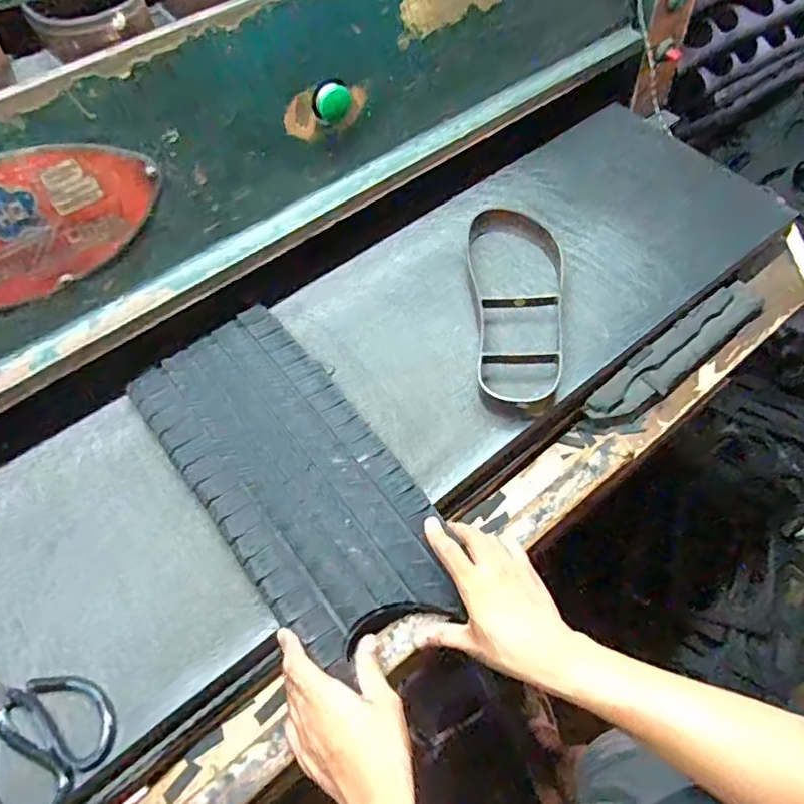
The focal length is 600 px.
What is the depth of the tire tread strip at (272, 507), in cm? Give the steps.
Edge pixels: (252, 307), (447, 604)
True size ≈ 36.1 cm
Apparent size = √((447 − 252)² + (604 − 307)²) = 355 px
Distance from the camera = focal length × true size ÷ apparent size = 600 × 36.1 ÷ 355 = 61.0 cm
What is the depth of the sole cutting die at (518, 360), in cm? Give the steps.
Edge pixels: (510, 208), (528, 417)
True size ≈ 25.0 cm
Apparent size = √((528 − 510)² + (417 − 208)²) = 210 px
Distance from the camera = focal length × true size ÷ apparent size = 600 × 25.0 ÷ 210 = 71.4 cm
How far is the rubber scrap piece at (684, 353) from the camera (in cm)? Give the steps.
Edge pixels: (591, 425), (751, 288)
True size ≈ 26.3 cm
Apparent size = √((751 − 591)² + (425 − 288)²) = 211 px
Distance from the camera = focal length × true size ÷ apparent size = 600 × 26.3 ÷ 211 = 74.8 cm
